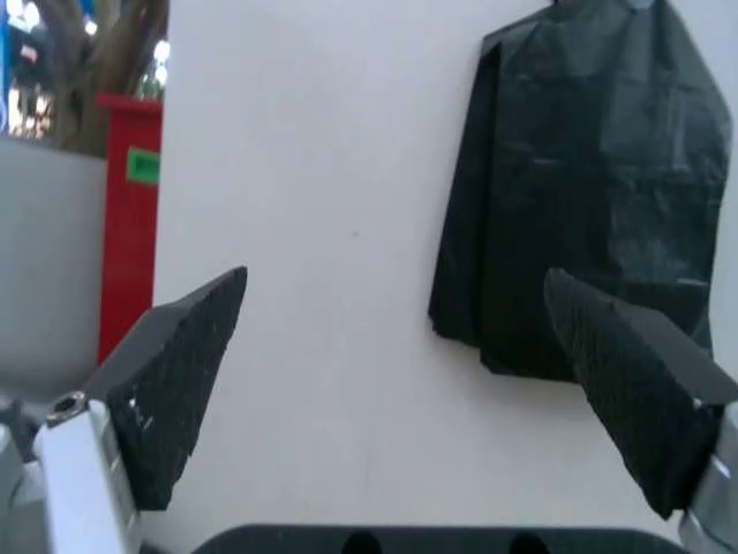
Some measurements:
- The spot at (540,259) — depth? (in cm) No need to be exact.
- 46 cm
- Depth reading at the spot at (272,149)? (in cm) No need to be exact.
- 50 cm
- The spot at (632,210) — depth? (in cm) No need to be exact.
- 45 cm
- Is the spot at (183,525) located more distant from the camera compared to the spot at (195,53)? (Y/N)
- Y
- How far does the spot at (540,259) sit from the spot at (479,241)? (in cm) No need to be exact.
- 8 cm
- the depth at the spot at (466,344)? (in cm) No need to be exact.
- 54 cm
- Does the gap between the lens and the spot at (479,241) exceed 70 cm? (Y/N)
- N
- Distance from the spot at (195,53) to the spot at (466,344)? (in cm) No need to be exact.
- 47 cm
